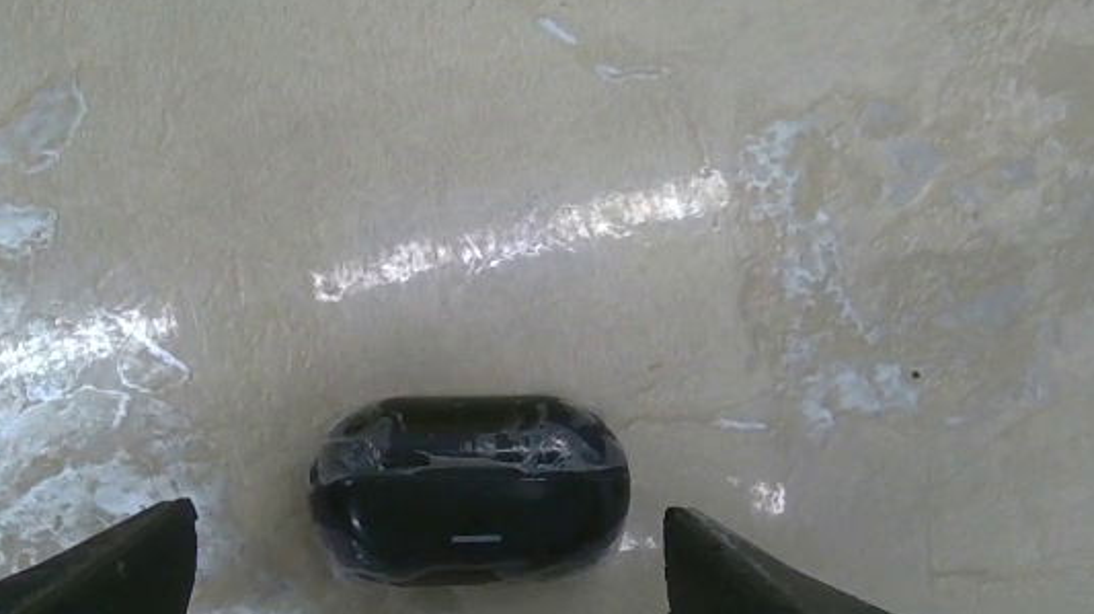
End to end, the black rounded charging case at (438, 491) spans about 2.5 in.
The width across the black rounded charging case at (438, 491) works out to 1.5 in.
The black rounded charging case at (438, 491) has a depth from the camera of 6.1 in.
